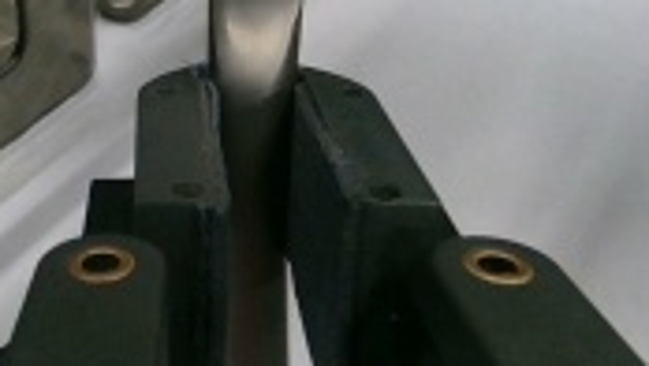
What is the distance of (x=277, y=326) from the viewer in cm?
9.5

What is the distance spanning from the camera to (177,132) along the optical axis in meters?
0.085

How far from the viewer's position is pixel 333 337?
0.082m

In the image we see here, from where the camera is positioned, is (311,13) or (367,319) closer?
(367,319)

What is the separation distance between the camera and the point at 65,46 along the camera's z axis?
0.230 metres

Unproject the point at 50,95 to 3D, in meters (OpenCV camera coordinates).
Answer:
(-0.084, -0.027, 0.239)

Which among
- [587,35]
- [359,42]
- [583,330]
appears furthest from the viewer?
[587,35]

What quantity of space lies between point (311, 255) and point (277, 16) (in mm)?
29

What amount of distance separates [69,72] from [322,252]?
0.181 m

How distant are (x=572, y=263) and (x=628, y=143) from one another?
5.8 centimetres

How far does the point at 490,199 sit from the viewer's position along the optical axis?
10.25 inches

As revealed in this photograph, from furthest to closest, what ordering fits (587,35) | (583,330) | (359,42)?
1. (587,35)
2. (359,42)
3. (583,330)

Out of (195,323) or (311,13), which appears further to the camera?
(311,13)

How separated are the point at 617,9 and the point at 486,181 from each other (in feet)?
0.374

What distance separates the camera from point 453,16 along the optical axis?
12.25 inches

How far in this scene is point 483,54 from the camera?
0.988 ft

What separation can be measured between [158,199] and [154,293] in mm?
12

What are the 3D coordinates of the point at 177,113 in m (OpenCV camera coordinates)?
(-0.016, -0.008, 0.088)

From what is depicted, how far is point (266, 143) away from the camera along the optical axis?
0.099m

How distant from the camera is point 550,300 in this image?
0.070 metres

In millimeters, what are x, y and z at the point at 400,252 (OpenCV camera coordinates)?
(7, 6, 78)

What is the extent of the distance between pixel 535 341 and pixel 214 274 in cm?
2.8

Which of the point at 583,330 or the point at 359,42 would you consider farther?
the point at 359,42
